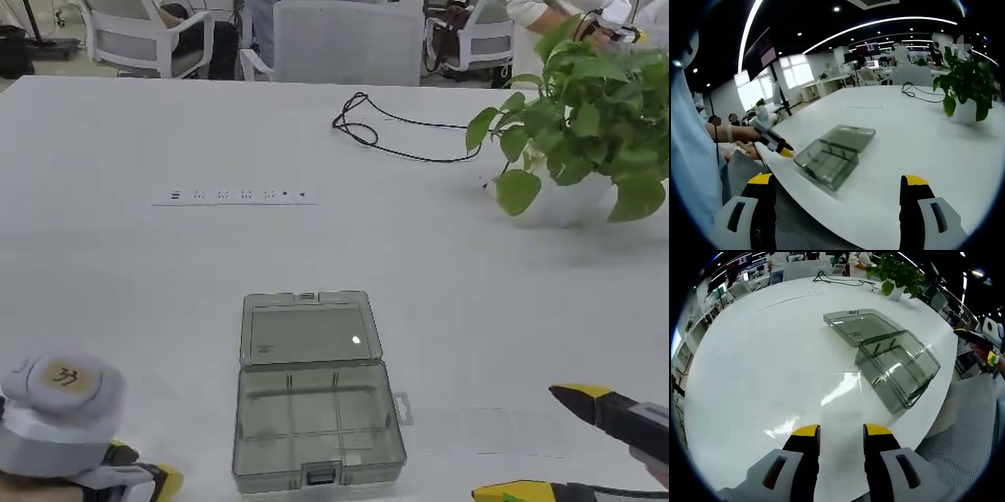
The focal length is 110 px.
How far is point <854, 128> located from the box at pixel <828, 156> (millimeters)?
140
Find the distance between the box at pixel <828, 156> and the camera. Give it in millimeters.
346
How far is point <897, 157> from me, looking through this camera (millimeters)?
264
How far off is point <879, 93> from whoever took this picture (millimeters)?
808
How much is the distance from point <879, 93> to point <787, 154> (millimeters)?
774
